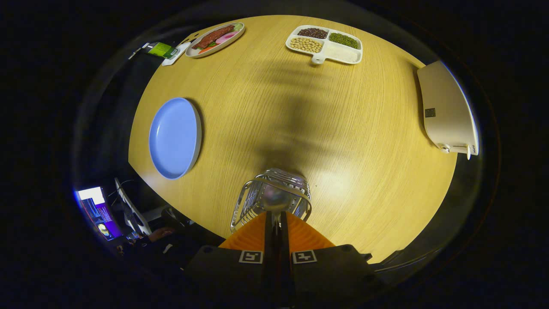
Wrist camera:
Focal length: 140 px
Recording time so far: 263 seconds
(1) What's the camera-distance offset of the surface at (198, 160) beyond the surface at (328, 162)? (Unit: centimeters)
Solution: 5.2 cm.
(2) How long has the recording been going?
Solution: The recording has been going for 263 seconds.
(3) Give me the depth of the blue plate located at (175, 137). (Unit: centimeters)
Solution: 26.9 cm.
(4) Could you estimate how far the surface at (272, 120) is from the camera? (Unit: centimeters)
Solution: 22.7 cm.
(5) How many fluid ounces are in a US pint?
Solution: 16 fluid ounces
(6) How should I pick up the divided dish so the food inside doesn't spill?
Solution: Keep it level and lift it slowly, supporting it well so the contents don't tip out.
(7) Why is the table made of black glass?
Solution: It isn't black glass; the table has a light, wood-grained surface.
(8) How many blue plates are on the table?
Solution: There is one blue plate on the table.
